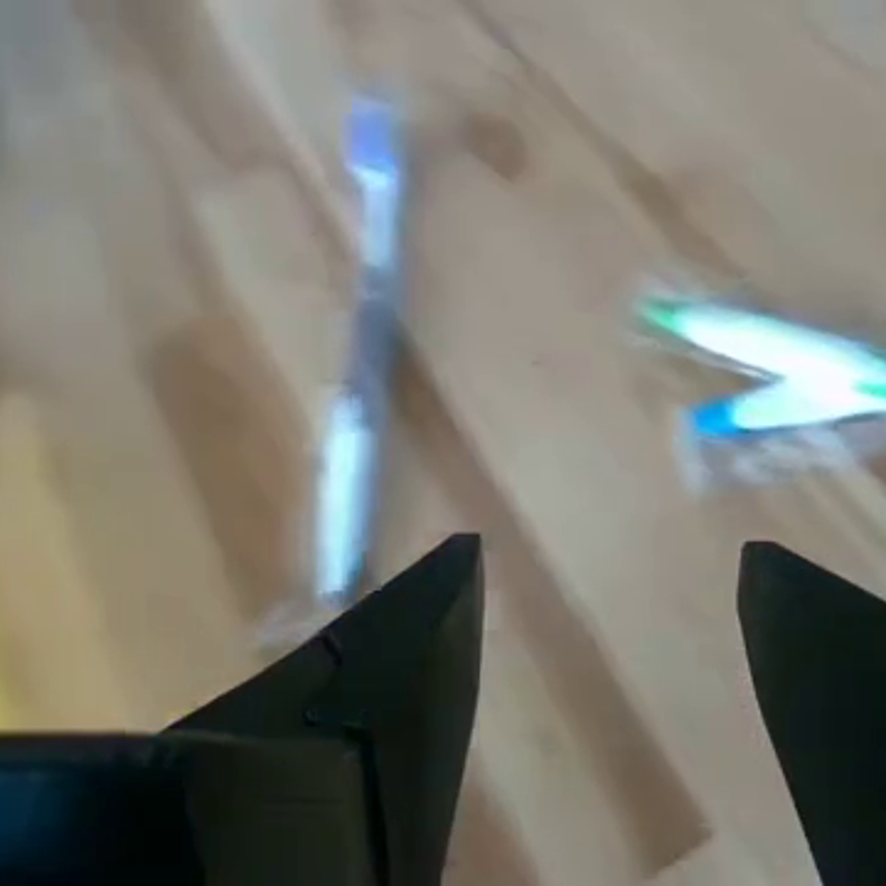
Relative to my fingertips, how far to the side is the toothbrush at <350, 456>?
Left 7.0 centimetres
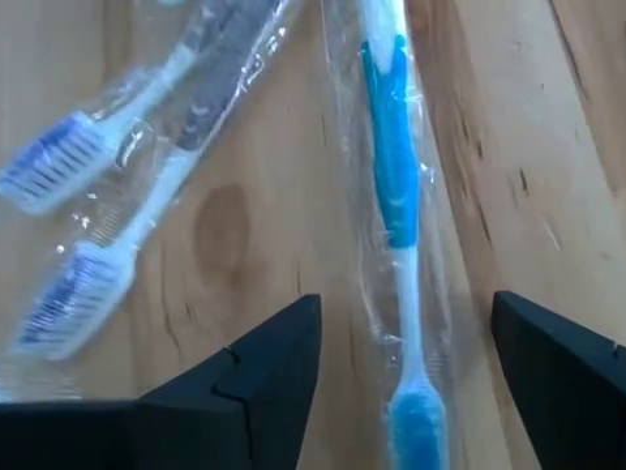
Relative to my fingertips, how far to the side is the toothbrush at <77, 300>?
Left 8.6 centimetres
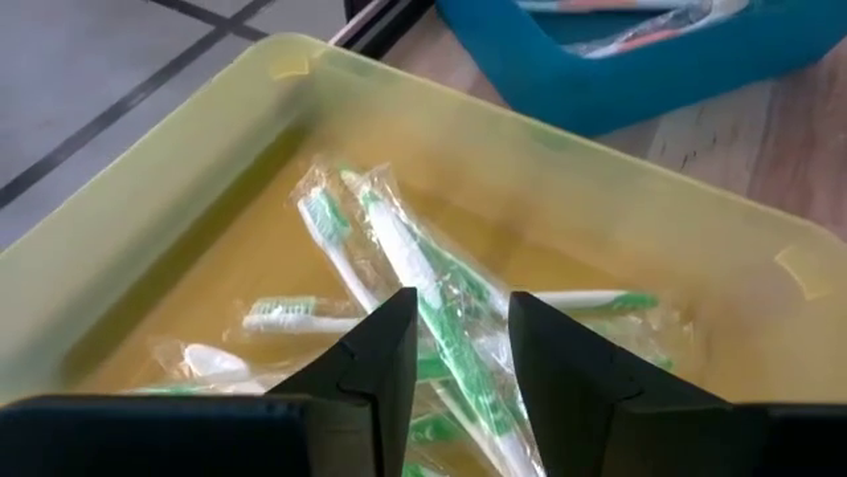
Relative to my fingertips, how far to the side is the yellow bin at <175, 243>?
Left 12.9 centimetres
